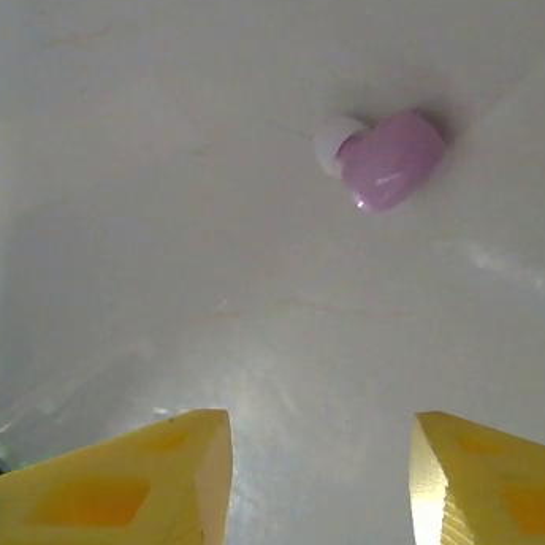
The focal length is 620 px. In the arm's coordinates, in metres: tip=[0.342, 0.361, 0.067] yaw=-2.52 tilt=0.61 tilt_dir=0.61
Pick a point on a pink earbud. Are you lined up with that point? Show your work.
Pink earbud: at (387, 159)
Spot straight below the gripper: (458, 290)
Offset right in the picture ≈ -0.015 m
Offset up in the picture ≈ 0.029 m
Picture right, in the arm's axes = (cos(yaw), sin(yaw)) = (cos(-2.52), sin(-2.52)) = (-0.813, -0.582)
Picture up, in the arm's axes = (-sin(yaw), cos(yaw)) = (0.582, -0.813)
Move = offset right * picture right + offset up * picture up = -0.015 * (-0.813, -0.582) + 0.029 * (0.582, -0.813) = (0.029, -0.015) m
Target = tip + move = (0.342, 0.361) + (0.029, -0.015) = (0.371, 0.346) m
Length of the move = sqrt(0.029^2 + (-0.015)^2) = 0.033 m
Lined up (within 0.02 m)? 0.033 >= 0.02, so no
